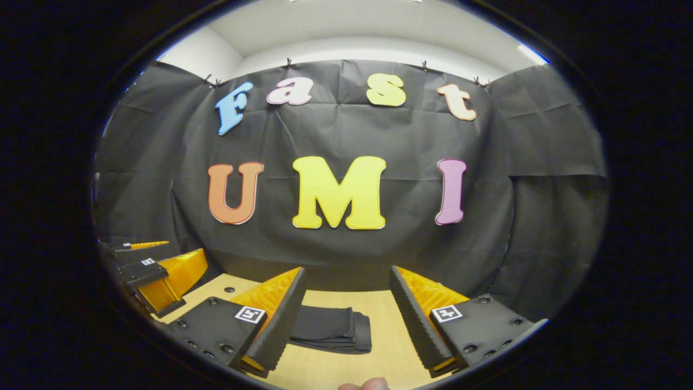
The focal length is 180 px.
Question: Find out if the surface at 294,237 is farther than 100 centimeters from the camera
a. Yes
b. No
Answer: b

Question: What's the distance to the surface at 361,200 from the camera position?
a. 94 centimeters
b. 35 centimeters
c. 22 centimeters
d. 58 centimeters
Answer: d

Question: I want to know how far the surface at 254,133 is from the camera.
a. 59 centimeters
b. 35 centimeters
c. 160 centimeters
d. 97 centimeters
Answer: a

